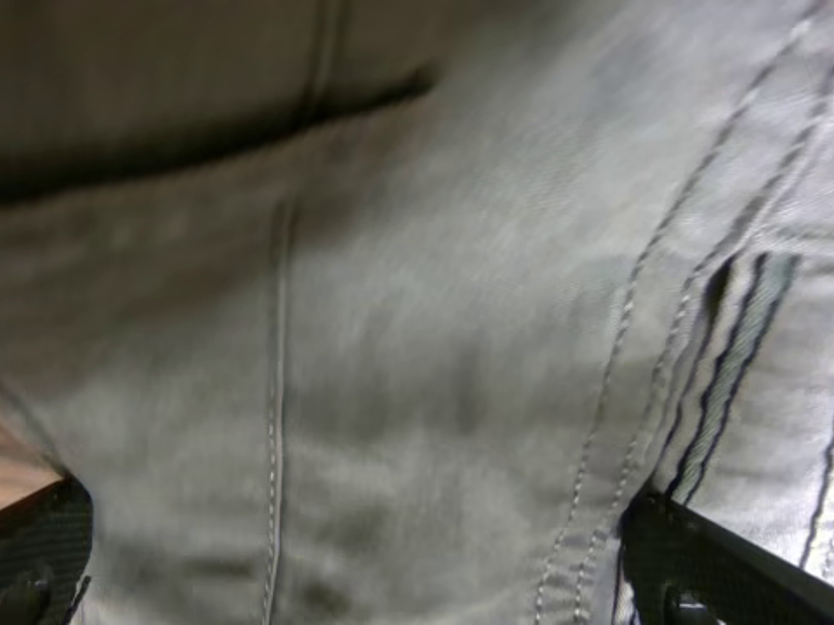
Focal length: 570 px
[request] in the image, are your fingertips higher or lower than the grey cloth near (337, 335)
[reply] lower
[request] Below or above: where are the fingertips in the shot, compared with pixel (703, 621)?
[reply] above
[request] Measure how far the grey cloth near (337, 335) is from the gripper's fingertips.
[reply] 3.3 cm
